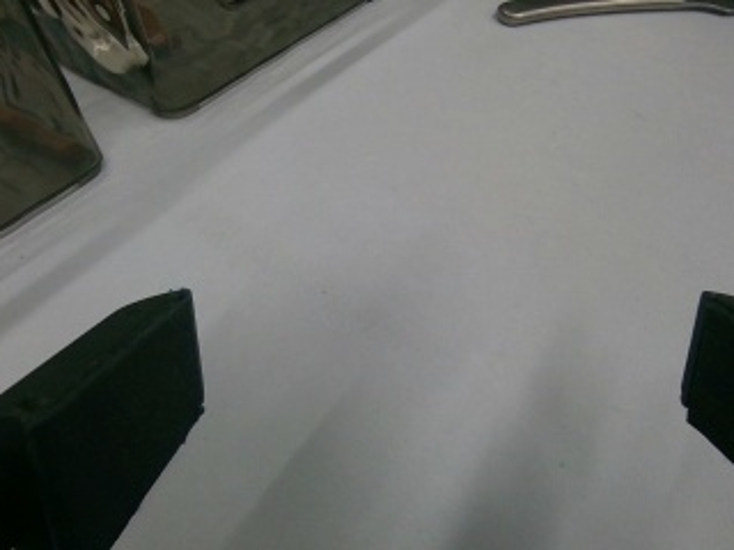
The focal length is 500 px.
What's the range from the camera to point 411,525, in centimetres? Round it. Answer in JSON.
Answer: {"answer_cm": 11}
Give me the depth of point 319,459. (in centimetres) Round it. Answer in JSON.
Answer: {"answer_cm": 12}
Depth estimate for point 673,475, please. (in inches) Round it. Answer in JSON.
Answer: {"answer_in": 5}
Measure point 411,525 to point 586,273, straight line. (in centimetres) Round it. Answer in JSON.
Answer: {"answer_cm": 10}
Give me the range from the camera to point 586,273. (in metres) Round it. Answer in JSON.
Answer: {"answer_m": 0.16}
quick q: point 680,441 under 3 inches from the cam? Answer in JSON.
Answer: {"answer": false}
